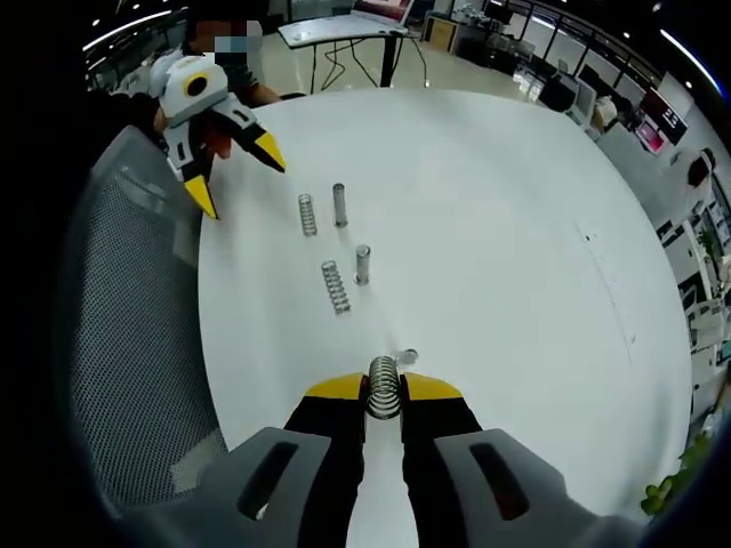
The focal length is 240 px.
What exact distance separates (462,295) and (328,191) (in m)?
0.204

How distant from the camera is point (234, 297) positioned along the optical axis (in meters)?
0.227

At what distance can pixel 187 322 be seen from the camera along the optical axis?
0.221m

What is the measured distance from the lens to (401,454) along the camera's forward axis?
17.3 centimetres

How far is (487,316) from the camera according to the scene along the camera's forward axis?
0.773ft

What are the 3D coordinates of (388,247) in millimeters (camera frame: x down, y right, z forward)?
(-27, 16, 263)

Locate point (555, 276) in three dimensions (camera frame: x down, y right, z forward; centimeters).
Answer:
(0.7, 24.9, 26.5)

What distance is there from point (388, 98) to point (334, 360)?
1.653 feet

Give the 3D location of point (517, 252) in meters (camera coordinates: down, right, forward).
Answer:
(-0.025, 0.187, 0.275)

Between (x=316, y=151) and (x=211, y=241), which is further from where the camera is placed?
(x=316, y=151)

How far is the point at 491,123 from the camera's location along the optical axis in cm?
41.9

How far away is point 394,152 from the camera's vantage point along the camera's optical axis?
33.5 cm

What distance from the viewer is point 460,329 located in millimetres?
228

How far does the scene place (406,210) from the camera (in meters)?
0.287

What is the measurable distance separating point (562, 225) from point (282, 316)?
0.431 m

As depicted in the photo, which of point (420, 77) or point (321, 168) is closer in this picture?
point (321, 168)

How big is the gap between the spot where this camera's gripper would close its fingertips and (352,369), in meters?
0.089

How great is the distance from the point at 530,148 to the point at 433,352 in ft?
1.582

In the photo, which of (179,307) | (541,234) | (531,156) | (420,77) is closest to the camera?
(179,307)

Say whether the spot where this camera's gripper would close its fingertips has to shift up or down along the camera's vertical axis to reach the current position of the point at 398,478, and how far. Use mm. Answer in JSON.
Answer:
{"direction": "down", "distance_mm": 129}

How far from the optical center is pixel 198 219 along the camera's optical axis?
10.94 inches

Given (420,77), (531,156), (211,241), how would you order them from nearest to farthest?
(211,241)
(531,156)
(420,77)

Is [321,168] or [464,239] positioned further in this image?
[321,168]

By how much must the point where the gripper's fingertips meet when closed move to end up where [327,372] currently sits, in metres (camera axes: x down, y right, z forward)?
(0.030, -0.046, 0.078)

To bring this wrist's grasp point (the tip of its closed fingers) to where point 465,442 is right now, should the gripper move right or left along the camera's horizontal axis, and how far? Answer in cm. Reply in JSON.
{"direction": "right", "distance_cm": 2.2}

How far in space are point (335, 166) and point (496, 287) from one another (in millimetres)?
262

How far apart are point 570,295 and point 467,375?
0.200m
